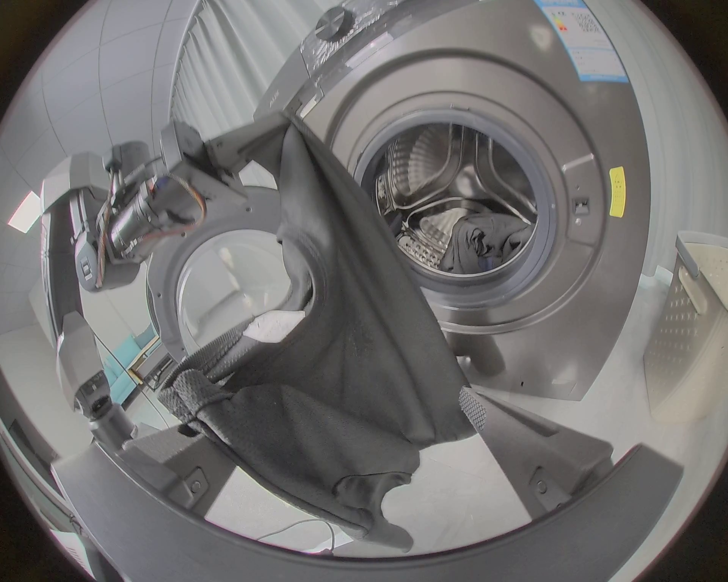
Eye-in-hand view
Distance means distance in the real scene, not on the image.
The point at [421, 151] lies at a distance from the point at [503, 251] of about 13.6 inches.
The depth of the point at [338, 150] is 11.3 inches.
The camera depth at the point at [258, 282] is 13.5 inches.
